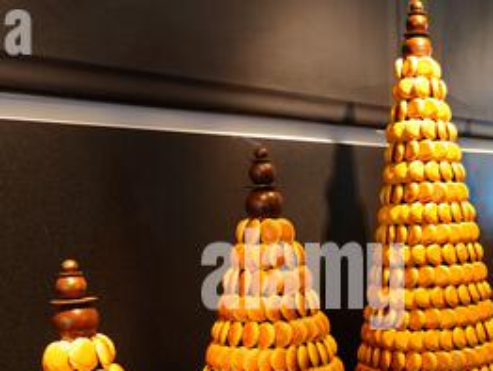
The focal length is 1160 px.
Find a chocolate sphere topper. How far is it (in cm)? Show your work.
Location: (74, 304)
Edges: (68, 260), (78, 336)
Apparent size = √((78 - 68)² + (336 - 260)²) = 77 px
Actual size ≈ 10.0 cm
Distance from the camera = focal length × actual size / apparent size = 1160 × 10.0 / 77 = 150.6 cm
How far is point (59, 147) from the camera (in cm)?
188.8
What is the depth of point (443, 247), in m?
2.038
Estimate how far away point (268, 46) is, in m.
2.259
